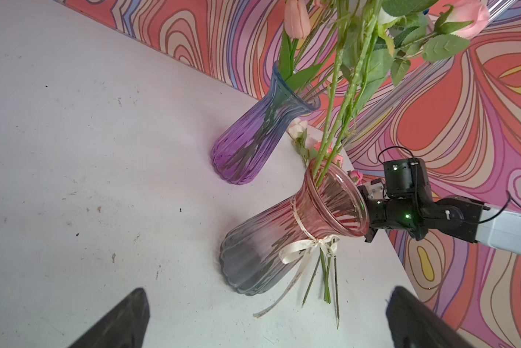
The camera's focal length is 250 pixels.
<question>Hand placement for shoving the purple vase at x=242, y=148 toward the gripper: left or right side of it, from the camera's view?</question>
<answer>left</answer>
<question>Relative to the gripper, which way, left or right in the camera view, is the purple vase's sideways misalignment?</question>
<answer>left</answer>
